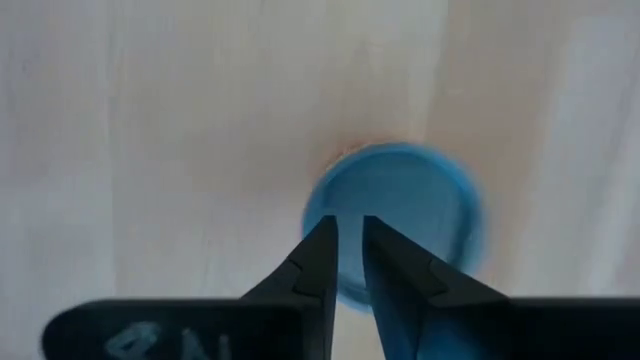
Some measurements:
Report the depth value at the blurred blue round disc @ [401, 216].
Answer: 14.0 centimeters
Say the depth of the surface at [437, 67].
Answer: 13.3 centimeters
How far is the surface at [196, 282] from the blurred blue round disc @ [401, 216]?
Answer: 10.4 centimeters
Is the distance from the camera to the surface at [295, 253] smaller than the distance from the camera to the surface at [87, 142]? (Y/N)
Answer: Y
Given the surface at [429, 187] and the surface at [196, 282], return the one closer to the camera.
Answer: the surface at [429, 187]
